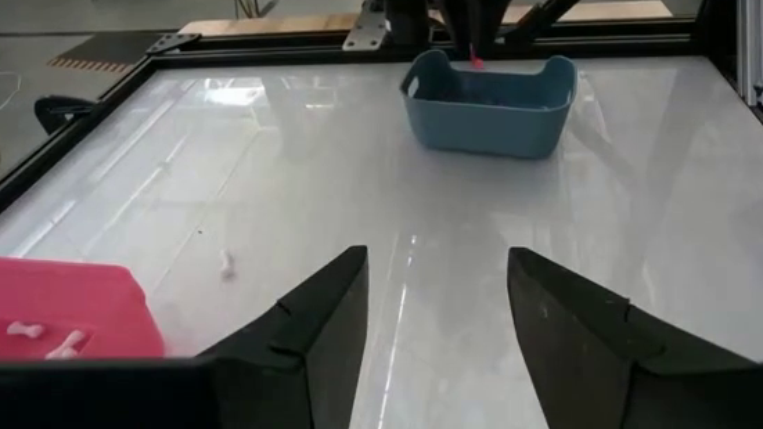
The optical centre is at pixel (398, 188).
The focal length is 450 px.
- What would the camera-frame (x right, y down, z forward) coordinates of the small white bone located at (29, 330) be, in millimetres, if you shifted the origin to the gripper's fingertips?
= (-271, 81, 204)
